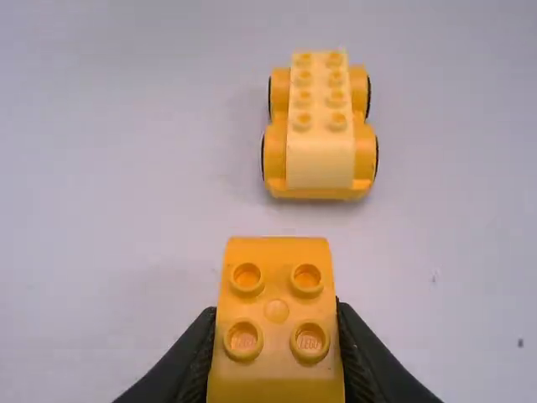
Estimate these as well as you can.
### Depth reading at the orange-yellow block at 277,277?
roughly 3.6 in

### Which way is the pale yellow brick at 320,168 from the fingertips, left or right, and how far?
0.8 in to the right

### Q: in the tool frame, how should the end effector translate to align with the orange-yellow block at 277,277?
0.0 in to the left / 0.6 in up

